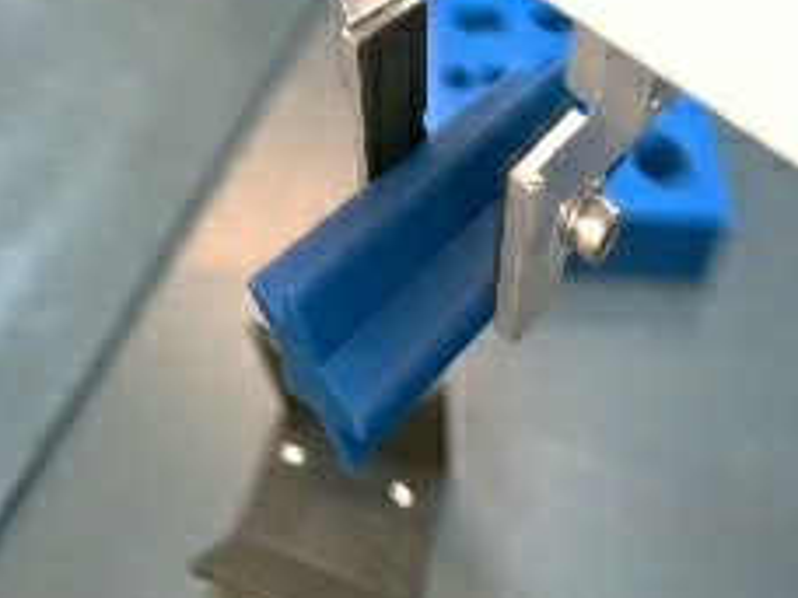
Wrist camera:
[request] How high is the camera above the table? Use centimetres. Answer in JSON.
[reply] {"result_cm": 32.7}
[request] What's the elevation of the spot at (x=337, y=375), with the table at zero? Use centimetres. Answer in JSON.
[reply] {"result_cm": 22.6}
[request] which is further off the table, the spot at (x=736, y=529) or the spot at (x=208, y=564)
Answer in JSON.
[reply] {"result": "spot at (x=208, y=564)"}
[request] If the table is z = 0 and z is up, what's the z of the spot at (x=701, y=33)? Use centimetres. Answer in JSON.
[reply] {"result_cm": 28.9}
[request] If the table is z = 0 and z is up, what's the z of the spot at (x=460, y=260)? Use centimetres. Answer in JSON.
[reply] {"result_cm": 22.3}
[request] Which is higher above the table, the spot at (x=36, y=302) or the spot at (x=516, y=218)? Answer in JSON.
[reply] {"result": "spot at (x=516, y=218)"}
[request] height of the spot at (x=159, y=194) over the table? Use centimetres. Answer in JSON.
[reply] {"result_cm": 2.3}
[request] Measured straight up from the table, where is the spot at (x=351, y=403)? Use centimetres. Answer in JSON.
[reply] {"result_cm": 22.7}
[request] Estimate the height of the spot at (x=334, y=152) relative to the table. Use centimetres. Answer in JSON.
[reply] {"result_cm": 0.0}
